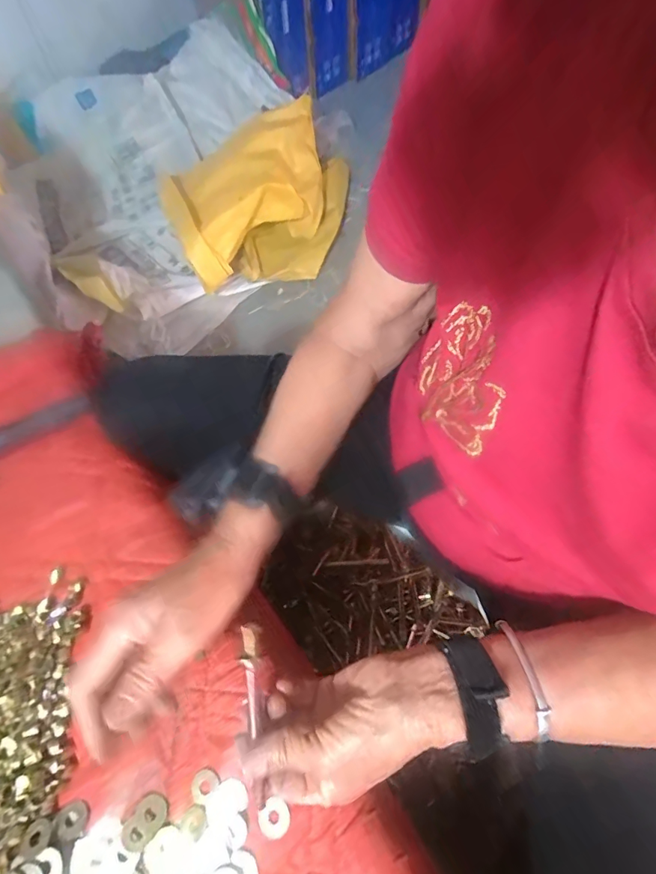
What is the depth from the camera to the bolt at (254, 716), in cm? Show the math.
Edges: (248, 623), (262, 807)
Real size across the line of sight ≈ 12.4 cm
Size in pixels = √((262 − 248)² + (807 − 623)²) = 185 px
Focal length ≈ 440 px
Depth = focal length × real size / size in pixels = 440 × 12.4 / 185 = 29.5 cm
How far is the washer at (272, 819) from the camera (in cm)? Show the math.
Edges: (274, 797), (274, 840)
Real size across the line of sight ≈ 2.9 cm
Size in pixels = 840 − 797 = 43 px
Depth = focal length × real size / size in pixels = 440 × 2.9 / 43 = 29.7 cm
